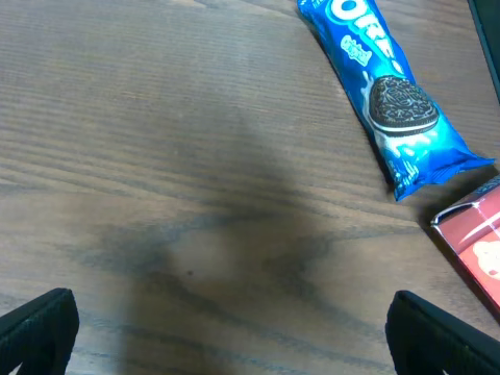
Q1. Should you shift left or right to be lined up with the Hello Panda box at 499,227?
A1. right

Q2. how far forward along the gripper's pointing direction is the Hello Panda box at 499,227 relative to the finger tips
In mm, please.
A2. 78

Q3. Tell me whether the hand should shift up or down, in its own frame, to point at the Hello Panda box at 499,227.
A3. down

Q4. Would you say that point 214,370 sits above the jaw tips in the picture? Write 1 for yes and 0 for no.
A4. 0

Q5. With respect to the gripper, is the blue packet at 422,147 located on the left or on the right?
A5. right

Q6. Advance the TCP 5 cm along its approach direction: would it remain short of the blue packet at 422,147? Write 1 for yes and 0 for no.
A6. 1

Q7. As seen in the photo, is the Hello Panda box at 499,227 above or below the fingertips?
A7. above

